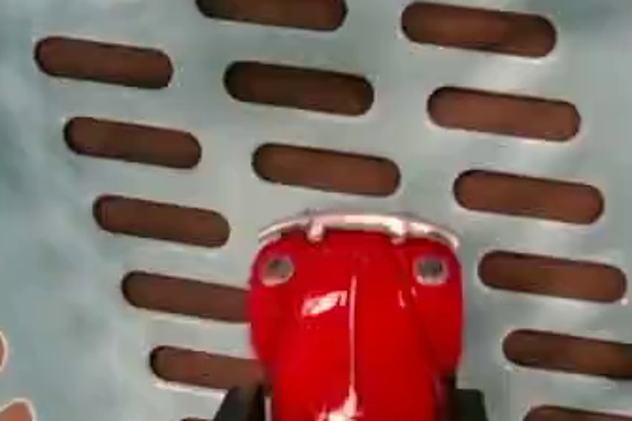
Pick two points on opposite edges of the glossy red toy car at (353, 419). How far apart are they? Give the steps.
Physical size ≈ 3.1 cm
Endpoints: (270, 419), (442, 419)
Size in the image = 442 − 270 = 172 px
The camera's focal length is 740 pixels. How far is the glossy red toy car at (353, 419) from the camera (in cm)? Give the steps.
Distance from the camera = focal length × physical size ÷ size in the image = 740 × 3.1 ÷ 172 = 13.3 cm
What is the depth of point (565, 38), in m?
0.18
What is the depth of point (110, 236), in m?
0.20
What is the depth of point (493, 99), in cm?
18.2
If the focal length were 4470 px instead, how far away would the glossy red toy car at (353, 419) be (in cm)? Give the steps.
Distance from the camera = focal length × physical size ÷ size in the image = 4470 × 3.1 ÷ 172 = 80.6 cm
